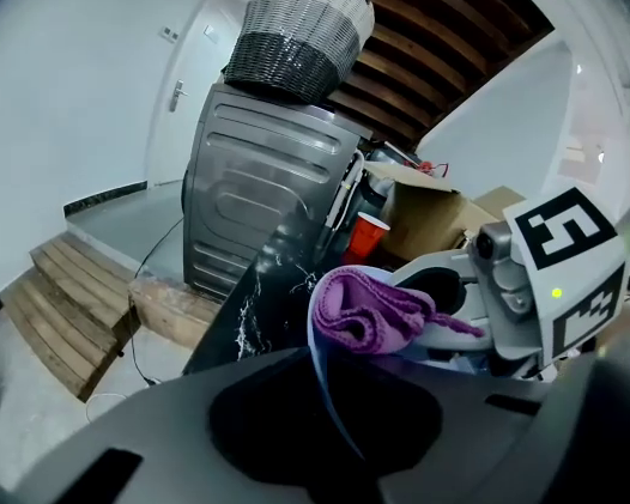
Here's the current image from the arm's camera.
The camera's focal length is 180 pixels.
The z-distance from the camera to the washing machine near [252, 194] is 56 centimetres.
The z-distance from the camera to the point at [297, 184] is 55 centimetres.
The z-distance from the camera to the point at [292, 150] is 51 centimetres.
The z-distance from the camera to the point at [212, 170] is 53 centimetres.
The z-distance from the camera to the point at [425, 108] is 145 centimetres.
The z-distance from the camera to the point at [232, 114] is 45 centimetres.
